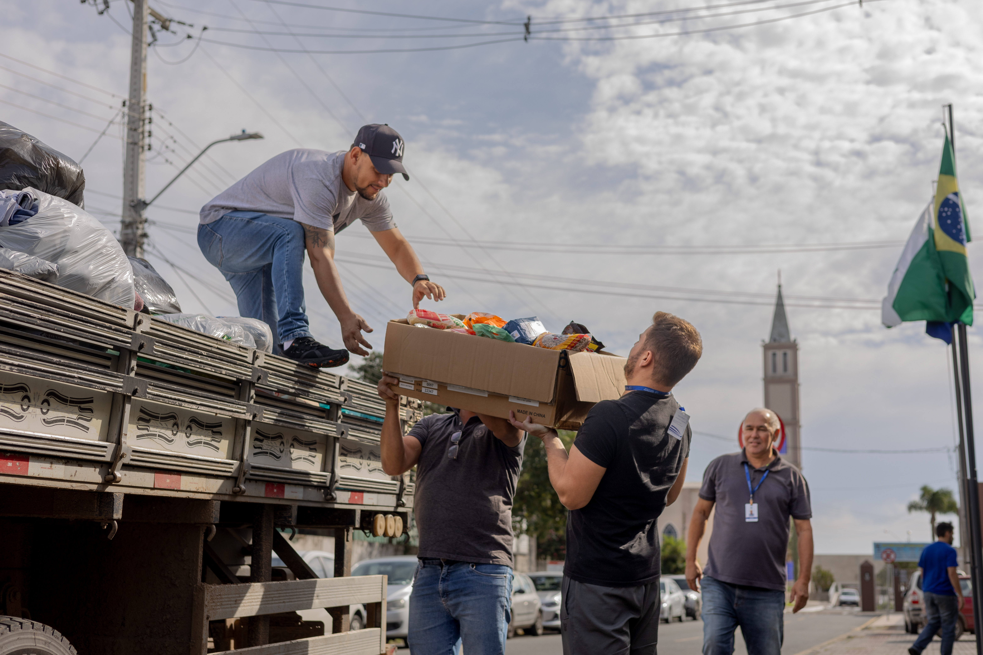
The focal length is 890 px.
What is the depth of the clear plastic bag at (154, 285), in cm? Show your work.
Edges: (133, 256), (167, 313)
Real span ≈ 36.8 cm
Span in pixels = √((167 − 133)² + (313 − 256)²) = 66 px
Depth = focal length × real span / span in pixels = 890 × 36.8 / 66 = 496.2 cm
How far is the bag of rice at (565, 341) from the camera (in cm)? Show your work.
Edges: (534, 340), (590, 343)
Real span ≈ 24.4 cm
Span in pixels = √((590 − 534)² + (343 − 340)²) = 56 px
Depth = focal length × real span / span in pixels = 890 × 24.4 / 56 = 387.8 cm
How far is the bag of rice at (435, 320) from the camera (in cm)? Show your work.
Edges: (406, 317), (465, 326)
Real span ≈ 27.4 cm
Span in pixels = √((465 − 406)² + (326 − 317)²) = 60 px
Depth = focal length × real span / span in pixels = 890 × 27.4 / 60 = 406.4 cm
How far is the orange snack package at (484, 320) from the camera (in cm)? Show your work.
Edges: (463, 323), (506, 321)
Real span ≈ 20.1 cm
Span in pixels = √((506 − 463)² + (323 − 321)²) = 43 px
Depth = focal length × real span / span in pixels = 890 × 20.1 / 43 = 416.0 cm
